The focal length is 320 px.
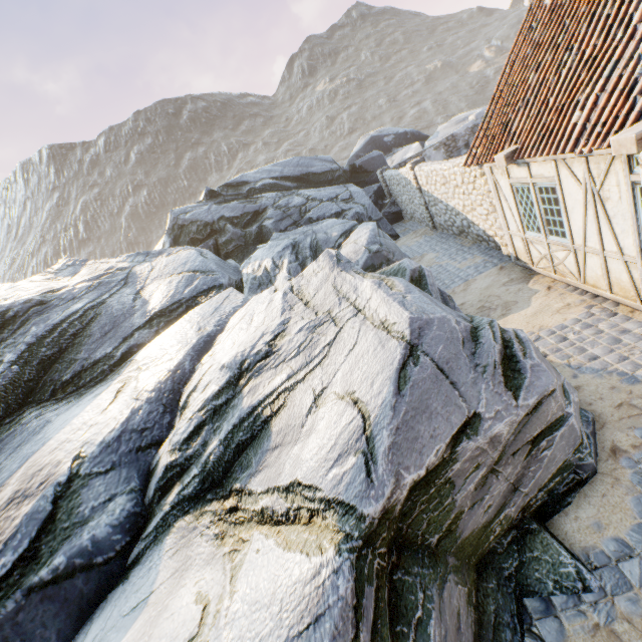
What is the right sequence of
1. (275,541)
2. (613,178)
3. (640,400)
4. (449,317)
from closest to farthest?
(275,541), (449,317), (640,400), (613,178)

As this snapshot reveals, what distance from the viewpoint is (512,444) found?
3139 mm

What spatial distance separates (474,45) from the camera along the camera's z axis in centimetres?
6738

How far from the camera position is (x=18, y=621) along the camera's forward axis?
3557mm

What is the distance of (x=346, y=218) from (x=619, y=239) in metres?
12.5

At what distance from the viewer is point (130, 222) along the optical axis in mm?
75562

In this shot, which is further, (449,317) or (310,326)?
(310,326)

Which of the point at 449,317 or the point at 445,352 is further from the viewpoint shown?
the point at 449,317

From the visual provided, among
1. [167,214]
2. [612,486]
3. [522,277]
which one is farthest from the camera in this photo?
[167,214]

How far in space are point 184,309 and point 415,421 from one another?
8434 mm

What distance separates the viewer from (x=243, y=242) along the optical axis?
700 inches

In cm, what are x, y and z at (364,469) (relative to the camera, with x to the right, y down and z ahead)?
(36, 123, 264)

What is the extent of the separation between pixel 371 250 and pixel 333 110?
77.4 meters

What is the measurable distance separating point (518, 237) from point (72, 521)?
34.4ft

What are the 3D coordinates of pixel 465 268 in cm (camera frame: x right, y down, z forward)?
(472, -171, 1045)

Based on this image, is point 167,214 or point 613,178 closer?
point 613,178

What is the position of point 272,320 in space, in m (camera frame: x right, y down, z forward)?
(-0.77, -0.01, 5.10)

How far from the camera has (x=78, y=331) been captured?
9742mm

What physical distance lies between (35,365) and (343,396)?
9.42 metres

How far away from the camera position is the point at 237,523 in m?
3.48

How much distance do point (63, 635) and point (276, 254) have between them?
36.6ft

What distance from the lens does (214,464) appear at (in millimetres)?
4094

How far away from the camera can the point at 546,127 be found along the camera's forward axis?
6.10 meters
